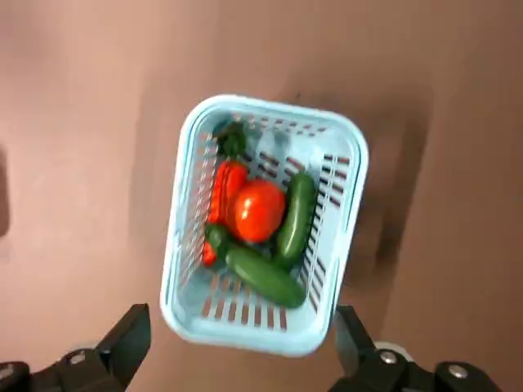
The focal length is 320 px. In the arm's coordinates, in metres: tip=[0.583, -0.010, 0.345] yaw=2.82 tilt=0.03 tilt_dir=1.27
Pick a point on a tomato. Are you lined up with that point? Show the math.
Tomato: pixel (259, 210)
Where the gripper would land: (256, 208)
Error right in the picture ≈ 0.004 m
Error up in the picture ≈ -0.003 m
Picture right, in the arm's axes = (cos(yaw), sin(yaw)) = (cos(2.82), sin(2.82)) = (-0.949, 0.316)
Picture up, in the arm's axes = (-sin(yaw), cos(yaw)) = (-0.316, -0.949)
Move = error right × picture right + error up × picture up = 0.004 × (-0.949, 0.316) + (-0.003) × (-0.316, -0.949) = (-0.003, 0.004) m
Goal = tip + move = (0.583, -0.010) + (-0.003, 0.004) = (0.580, -0.006) m
Length of the move = √((-0.003)² + 0.004²) = 0.005 m
Lined up (within 0.02 m)? 0.005 < 0.02, so yes
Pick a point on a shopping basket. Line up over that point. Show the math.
Shopping basket: pixel (190, 175)
Where the gripper would land: (256, 208)
Error right in the picture ≈ -0.069 m
Error up in the picture ≈ 0.050 m
Picture right, in the arm's axes = (cos(yaw), sin(yaw)) = (cos(2.82), sin(2.82)) = (-0.949, 0.316)
Picture up, in the arm's axes = (-sin(yaw), cos(yaw)) = (-0.316, -0.949)
Move = error right × picture right + error up × picture up = -0.069 × (-0.949, 0.316) + 0.050 × (-0.316, -0.949) = (0.050, -0.069) m
Goal = tip + move = (0.583, -0.010) + (0.050, -0.069) = (0.633, -0.079) m
Length of the move = √(0.050² + (-0.069)²) = 0.085 m
Lined up before the move (within 0.02 m)? 0.085 ≥ 0.02, so no
